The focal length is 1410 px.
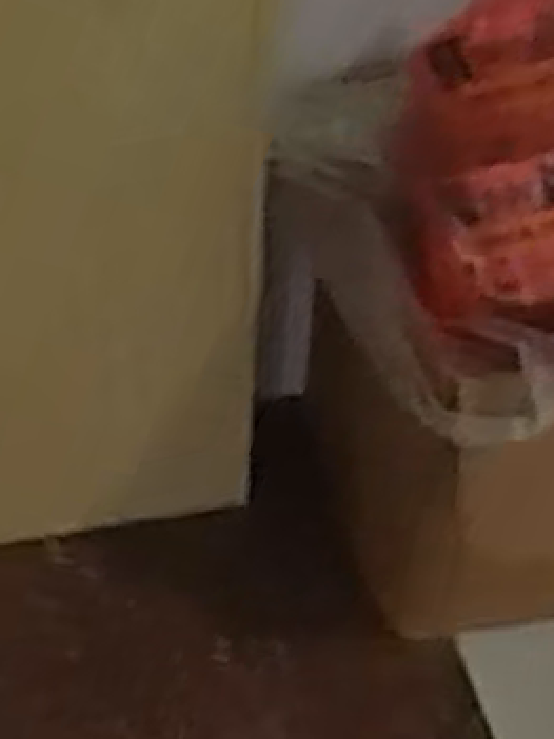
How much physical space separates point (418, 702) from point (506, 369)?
1.153ft

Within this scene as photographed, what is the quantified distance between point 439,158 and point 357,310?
19.0 centimetres

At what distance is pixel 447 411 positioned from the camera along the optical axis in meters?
0.982

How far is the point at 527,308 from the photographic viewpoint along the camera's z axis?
101.9 cm

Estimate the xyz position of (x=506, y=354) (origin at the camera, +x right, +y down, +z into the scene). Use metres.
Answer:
(0.153, -0.009, 0.951)

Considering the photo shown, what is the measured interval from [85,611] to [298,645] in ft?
0.677

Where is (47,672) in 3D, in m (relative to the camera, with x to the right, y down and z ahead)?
(-0.207, 0.273, 1.247)

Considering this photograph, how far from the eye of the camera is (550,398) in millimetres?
959

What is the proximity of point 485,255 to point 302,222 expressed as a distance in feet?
0.711

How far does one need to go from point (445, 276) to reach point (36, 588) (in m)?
0.516

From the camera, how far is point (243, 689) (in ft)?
3.972

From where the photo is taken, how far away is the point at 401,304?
1.159 metres

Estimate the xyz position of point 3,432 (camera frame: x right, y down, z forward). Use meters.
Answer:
(-0.258, 0.060, 1.325)

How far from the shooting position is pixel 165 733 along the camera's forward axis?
3.936ft

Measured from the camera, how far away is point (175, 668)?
1231 mm

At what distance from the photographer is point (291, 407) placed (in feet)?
4.205

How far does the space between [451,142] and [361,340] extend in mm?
240

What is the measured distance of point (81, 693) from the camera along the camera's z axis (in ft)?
4.042
